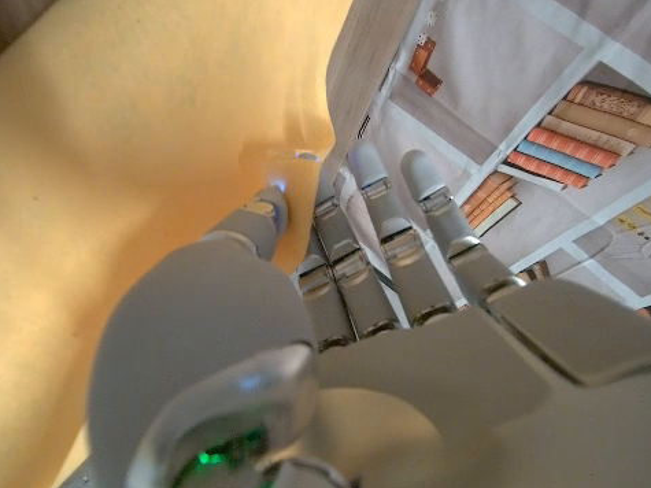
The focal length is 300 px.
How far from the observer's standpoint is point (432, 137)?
0.519 meters

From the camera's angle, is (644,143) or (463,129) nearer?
(644,143)

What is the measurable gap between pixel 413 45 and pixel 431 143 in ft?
0.456

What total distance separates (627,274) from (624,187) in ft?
0.460

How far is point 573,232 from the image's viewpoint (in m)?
0.476

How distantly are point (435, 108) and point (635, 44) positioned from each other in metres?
0.218

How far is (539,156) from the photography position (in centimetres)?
44.3

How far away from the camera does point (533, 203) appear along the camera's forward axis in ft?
1.591

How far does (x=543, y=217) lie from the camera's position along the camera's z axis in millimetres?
490

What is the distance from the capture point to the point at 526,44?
38.2 centimetres

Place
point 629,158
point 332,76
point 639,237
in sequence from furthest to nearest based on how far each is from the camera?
1. point 639,237
2. point 629,158
3. point 332,76

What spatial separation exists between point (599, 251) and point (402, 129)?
34.8cm

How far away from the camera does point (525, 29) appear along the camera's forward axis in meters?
0.374

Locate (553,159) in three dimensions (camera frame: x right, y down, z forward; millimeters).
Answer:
(316, -107, 434)

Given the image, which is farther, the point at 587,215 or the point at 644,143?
the point at 587,215

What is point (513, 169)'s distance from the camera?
473 millimetres

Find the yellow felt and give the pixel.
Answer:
[95, 204]

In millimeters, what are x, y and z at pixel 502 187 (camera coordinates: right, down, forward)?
(284, -84, 500)
